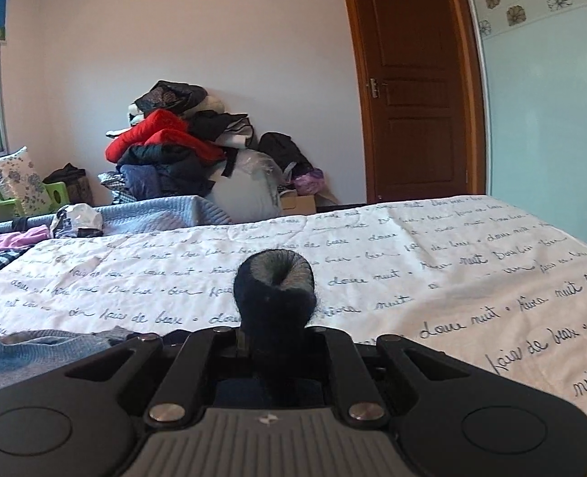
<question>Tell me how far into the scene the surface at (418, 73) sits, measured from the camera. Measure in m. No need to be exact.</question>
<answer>Its depth is about 2.18 m.</answer>
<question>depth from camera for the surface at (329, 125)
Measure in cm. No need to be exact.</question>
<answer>Around 238 cm.</answer>
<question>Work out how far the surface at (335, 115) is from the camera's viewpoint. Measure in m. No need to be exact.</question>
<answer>Its depth is about 2.36 m.</answer>
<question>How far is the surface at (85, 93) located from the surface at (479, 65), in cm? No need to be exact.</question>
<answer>About 282 cm apart.</answer>
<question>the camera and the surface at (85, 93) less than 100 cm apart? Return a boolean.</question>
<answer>False</answer>
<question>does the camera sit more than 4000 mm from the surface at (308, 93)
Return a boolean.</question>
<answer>False</answer>
